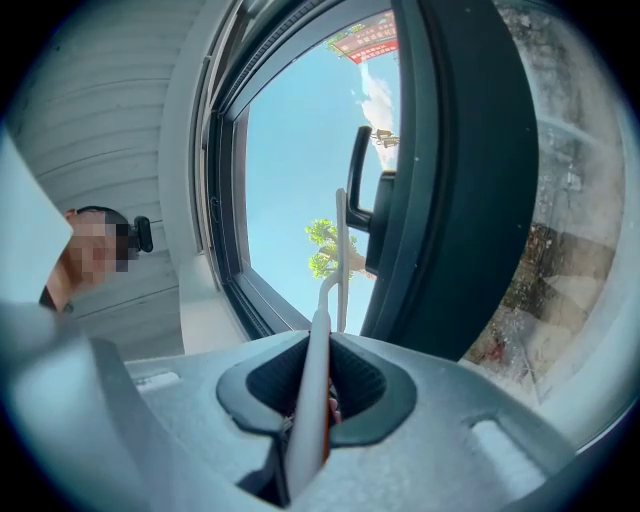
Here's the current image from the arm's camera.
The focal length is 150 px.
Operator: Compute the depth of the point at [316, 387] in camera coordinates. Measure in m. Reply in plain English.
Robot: Approximately 0.066 m.
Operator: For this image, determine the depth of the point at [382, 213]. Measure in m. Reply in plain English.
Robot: It's about 0.133 m away.
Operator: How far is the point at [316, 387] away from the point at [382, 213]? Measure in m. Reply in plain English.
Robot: Estimated: 0.142 m.
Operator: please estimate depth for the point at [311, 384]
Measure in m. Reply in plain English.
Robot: The depth is 0.067 m.
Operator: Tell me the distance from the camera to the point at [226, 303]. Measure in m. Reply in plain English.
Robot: Looks like 0.608 m.
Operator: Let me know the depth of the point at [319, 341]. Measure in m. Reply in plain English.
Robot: Close to 0.095 m.
